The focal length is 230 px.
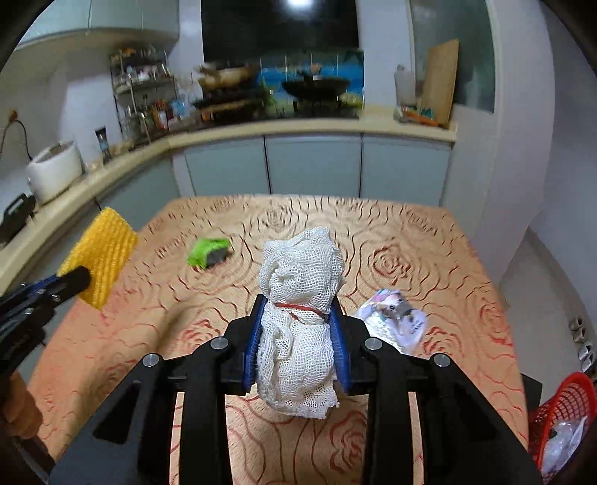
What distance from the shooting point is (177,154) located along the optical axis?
85.1cm

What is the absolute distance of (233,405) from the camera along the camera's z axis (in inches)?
6.45

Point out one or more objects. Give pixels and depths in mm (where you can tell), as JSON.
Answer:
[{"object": "green wrapper", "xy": [207, 252], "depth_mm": 303}, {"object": "red mesh basket", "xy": [563, 406]}, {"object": "sleeve", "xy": [100, 257], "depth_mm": 131}, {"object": "printed plastic packet", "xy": [395, 317], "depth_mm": 193}, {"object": "rice cooker", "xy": [53, 170]}]

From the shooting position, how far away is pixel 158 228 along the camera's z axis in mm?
419

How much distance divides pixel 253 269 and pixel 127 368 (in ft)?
0.704

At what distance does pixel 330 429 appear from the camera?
14.3cm

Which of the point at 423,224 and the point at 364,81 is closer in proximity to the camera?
the point at 423,224

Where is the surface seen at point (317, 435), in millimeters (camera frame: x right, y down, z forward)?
(17, 157, 140)

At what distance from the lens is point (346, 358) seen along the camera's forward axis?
0.239 ft

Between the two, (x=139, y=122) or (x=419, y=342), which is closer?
(x=419, y=342)

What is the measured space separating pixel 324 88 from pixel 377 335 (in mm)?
952

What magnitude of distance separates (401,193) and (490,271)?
53.1cm

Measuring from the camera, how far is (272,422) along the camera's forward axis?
15.1 centimetres

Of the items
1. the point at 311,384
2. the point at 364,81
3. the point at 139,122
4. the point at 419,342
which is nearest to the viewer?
the point at 311,384

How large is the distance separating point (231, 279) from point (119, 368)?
0.194 m

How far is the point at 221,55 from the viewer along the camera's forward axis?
89.9cm

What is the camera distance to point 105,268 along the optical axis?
0.134 metres

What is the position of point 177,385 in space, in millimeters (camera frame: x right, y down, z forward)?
(-42, 49, 61)
